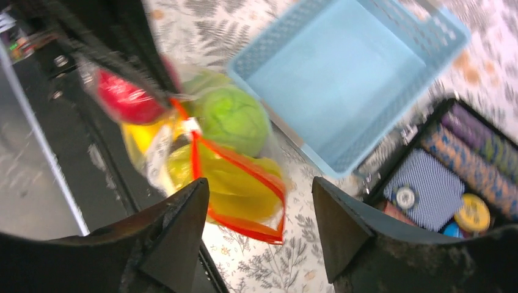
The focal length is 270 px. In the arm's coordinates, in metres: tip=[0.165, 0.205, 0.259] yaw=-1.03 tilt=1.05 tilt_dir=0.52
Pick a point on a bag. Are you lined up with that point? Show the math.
Bag: pixel (207, 140)
Spot straight below the gripper: (259, 183)
Offset right in the image ≈ -0.036 m
Offset up in the image ≈ 0.031 m
Image right, in the arm's axes = (cos(yaw), sin(yaw)) = (cos(-1.03), sin(-1.03)) = (0.515, -0.857)
Image up, in the arm's axes = (-sin(yaw), cos(yaw)) = (0.857, 0.515)
Move = offset right × image right + offset up × image up = -0.036 × (0.515, -0.857) + 0.031 × (0.857, 0.515) = (0.008, 0.047) m
Target = tip + move = (0.165, 0.205) + (0.008, 0.047) = (0.173, 0.252) m
Distance to move = √(0.008² + 0.047²) = 0.048 m
Lined up (within 0.02 m)? 0.048 ≥ 0.02, so no
